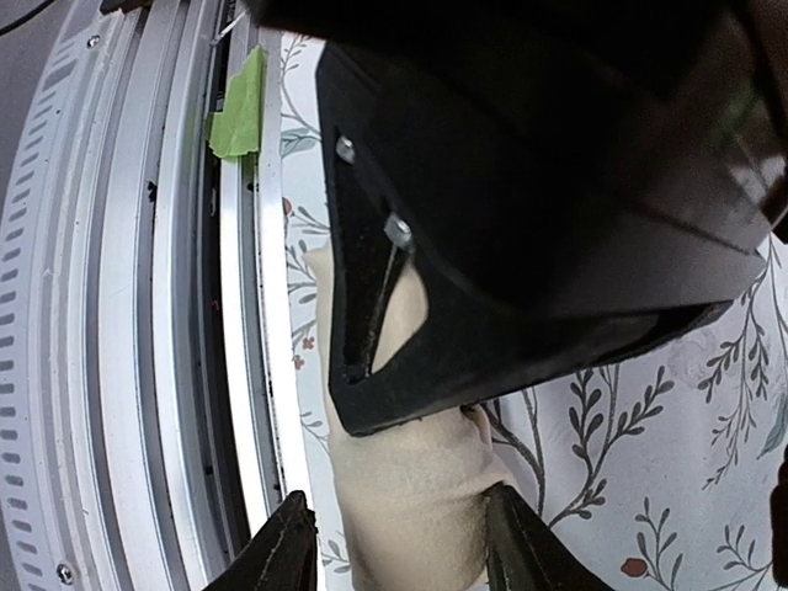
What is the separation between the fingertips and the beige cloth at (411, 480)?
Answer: 18 millimetres
